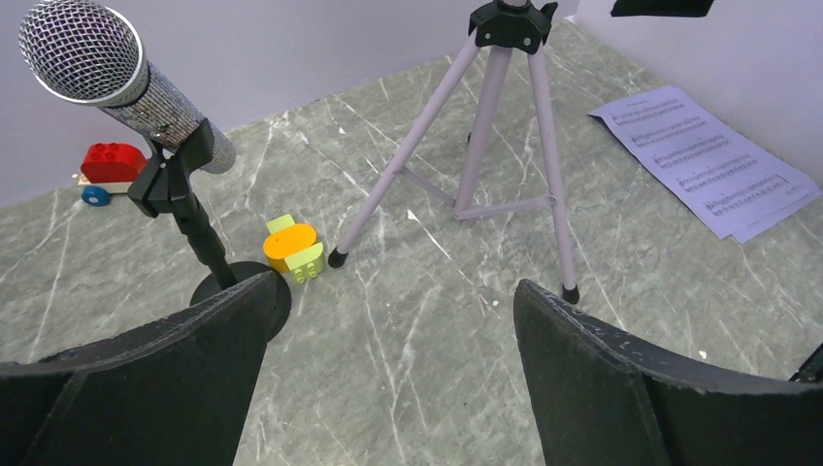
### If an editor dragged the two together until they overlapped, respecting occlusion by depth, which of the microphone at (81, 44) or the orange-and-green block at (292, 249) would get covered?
the orange-and-green block

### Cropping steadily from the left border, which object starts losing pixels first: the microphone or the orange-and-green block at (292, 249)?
the microphone

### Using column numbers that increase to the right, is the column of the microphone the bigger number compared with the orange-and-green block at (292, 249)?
no

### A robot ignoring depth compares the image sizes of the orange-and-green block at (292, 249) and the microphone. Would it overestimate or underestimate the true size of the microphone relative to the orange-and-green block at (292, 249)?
overestimate

